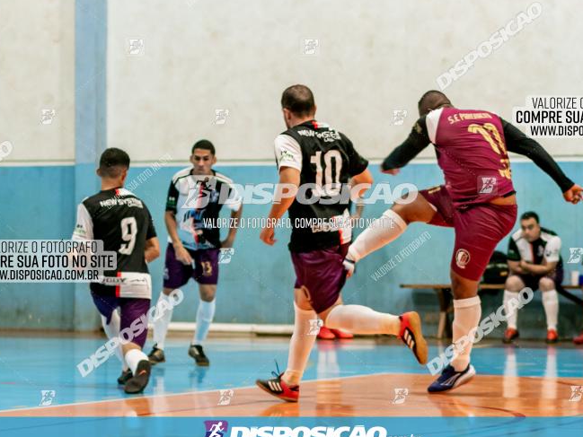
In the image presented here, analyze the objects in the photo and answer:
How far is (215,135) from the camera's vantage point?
34.0 metres

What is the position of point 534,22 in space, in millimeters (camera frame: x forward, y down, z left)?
(31832, -2980, -3705)

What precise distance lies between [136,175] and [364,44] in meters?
4.50

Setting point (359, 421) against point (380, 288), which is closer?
point (359, 421)

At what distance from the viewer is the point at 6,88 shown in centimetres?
3567

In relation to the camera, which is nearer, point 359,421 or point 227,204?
point 359,421

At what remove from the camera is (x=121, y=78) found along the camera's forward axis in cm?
3489

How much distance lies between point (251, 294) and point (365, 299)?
1936 mm

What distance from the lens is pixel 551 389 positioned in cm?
1712

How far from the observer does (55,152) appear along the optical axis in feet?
116

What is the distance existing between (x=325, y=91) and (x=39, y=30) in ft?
18.0

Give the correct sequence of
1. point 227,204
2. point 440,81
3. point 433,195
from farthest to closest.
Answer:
point 440,81, point 227,204, point 433,195

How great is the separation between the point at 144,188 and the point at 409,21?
5296 millimetres

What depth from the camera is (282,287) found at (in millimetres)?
33505

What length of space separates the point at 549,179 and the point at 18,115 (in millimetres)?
9366

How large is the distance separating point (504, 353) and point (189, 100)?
31.0 feet

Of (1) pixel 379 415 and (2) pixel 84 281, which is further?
(2) pixel 84 281

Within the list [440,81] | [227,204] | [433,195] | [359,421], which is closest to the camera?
[359,421]

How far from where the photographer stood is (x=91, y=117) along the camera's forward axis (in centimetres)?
3487

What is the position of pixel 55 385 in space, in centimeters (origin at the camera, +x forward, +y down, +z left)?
(1817, 145, 205)

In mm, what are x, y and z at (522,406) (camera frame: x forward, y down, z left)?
(14699, 1325, -1621)

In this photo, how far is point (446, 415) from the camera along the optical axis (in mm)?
13687

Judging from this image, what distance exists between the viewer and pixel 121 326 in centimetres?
1759
